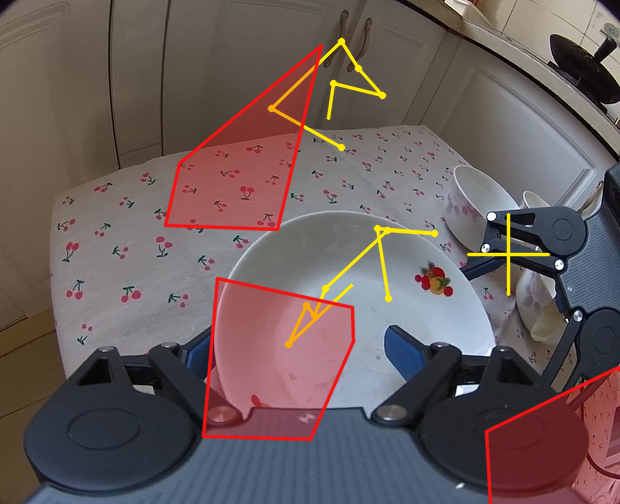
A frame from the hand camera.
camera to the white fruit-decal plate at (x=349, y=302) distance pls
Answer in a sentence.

The distance between the camera and the white fruit-decal plate at (x=349, y=302) comes out to 196mm.

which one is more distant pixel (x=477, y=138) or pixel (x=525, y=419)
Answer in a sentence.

Checking pixel (x=477, y=138) against pixel (x=525, y=419), the farther from the camera turns out to be pixel (x=477, y=138).

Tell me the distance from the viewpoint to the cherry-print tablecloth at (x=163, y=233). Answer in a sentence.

The distance between the lens and the cherry-print tablecloth at (x=163, y=233) is 187mm.

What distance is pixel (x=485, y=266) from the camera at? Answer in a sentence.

In camera coordinates, pixel (x=485, y=266) has a depth of 188mm.

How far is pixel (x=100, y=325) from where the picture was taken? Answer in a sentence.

Looking through the camera, pixel (x=100, y=325) is about 138mm away.

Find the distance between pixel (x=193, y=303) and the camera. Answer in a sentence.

From where the picture was taken, pixel (x=193, y=303) is about 165mm away.

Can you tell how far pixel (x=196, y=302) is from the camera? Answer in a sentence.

The distance between the camera and pixel (x=196, y=302) comes out to 166mm.

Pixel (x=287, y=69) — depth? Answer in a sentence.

From the lens, pixel (x=287, y=69) is about 479mm away.

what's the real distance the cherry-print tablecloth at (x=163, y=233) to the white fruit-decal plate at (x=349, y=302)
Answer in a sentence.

Measured in 3D, the distance from the cherry-print tablecloth at (x=163, y=233) to the white fruit-decal plate at (x=349, y=302) is 140mm.

